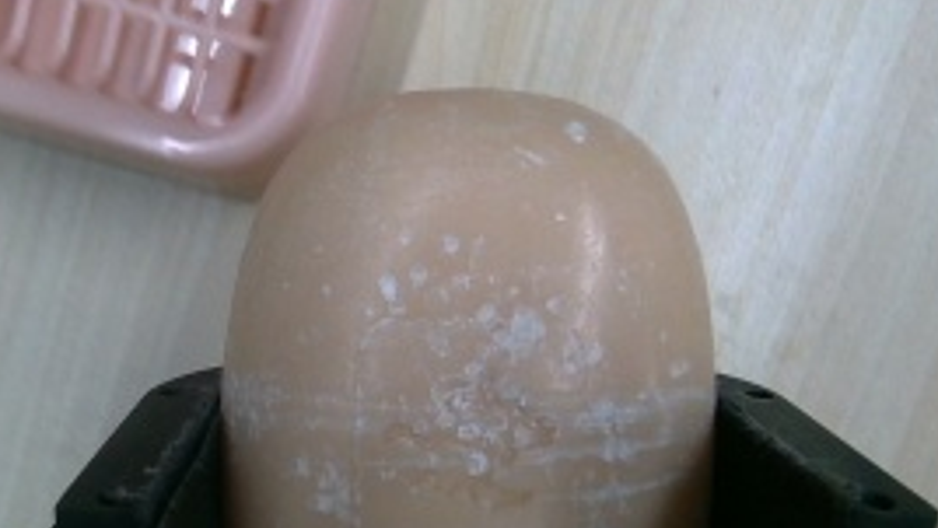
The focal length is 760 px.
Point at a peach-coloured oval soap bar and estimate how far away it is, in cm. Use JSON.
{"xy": [467, 358], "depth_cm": 7.2}
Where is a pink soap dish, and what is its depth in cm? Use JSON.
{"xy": [169, 61], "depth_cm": 12.7}
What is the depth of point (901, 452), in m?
0.166
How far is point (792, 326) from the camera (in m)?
0.163
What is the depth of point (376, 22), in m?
0.155
